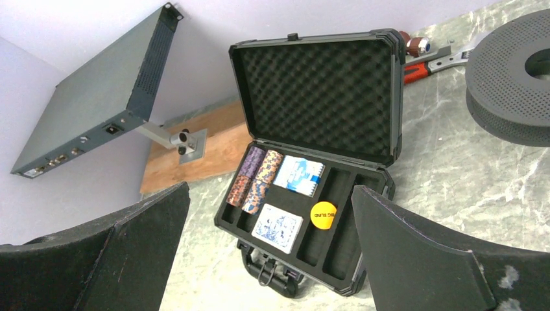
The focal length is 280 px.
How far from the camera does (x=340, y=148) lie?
527 mm

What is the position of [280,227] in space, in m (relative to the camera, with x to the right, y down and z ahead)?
(0.001, 0.134, 0.516)

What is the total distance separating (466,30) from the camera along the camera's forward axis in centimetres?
54.8

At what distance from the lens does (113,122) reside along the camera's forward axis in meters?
0.485

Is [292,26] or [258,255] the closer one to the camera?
[258,255]

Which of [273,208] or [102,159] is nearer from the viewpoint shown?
[273,208]

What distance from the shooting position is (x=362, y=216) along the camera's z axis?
0.129m

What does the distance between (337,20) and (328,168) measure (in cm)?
32.7

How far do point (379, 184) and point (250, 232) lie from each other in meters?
0.263

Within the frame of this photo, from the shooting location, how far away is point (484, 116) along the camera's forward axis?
1.466 feet

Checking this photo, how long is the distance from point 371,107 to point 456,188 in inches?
7.41

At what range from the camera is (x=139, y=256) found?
97 millimetres

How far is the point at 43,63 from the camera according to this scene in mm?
776

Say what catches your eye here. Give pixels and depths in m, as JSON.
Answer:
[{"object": "dark round spool", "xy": [512, 78], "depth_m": 0.408}, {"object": "orange button", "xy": [323, 214], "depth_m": 0.495}]

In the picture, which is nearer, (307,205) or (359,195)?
(359,195)

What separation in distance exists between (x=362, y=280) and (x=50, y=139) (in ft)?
2.264

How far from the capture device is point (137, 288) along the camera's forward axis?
0.096m

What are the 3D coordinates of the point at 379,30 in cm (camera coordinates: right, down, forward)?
(13.8, -17.2, 39.0)
